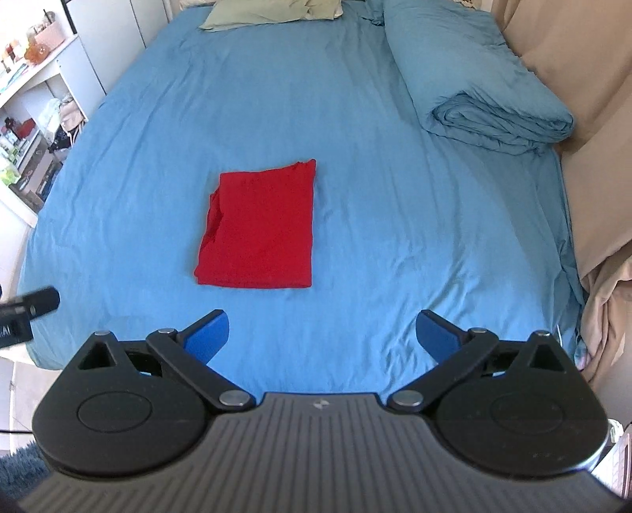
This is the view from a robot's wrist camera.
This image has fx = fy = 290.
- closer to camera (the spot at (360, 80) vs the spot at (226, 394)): the spot at (226, 394)
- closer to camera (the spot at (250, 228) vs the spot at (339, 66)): the spot at (250, 228)
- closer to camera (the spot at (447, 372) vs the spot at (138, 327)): the spot at (447, 372)
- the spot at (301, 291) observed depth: 18 inches
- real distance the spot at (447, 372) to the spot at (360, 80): 34 inches
